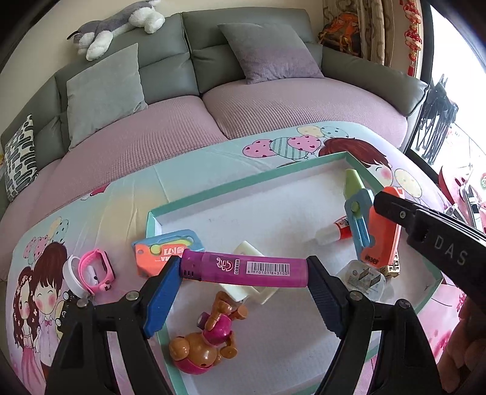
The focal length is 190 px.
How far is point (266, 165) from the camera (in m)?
0.275
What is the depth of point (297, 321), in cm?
14.3
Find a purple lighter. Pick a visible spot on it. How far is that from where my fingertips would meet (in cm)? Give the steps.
Where the fingertips would meet: at (241, 258), depth ≈ 13.1 cm
Purple lighter: at (244, 268), depth ≈ 10.5 cm
Ahead = object depth − fingertip depth = 10.5 − 13.1 = -2.6 cm
Right of the fingertips ≈ 0.2 cm
Down from the fingertips ≈ 0.0 cm
Total distance = √(ahead² + right² + down²) = √((-2.6)² + 0.2² + 0.0²) = 2.6 cm
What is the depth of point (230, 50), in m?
0.630
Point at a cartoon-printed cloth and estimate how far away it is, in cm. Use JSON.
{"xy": [90, 212], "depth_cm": 25.6}
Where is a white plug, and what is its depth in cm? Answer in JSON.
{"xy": [363, 278], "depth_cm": 12.0}
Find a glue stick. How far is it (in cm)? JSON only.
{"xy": [332, 232], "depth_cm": 17.6}
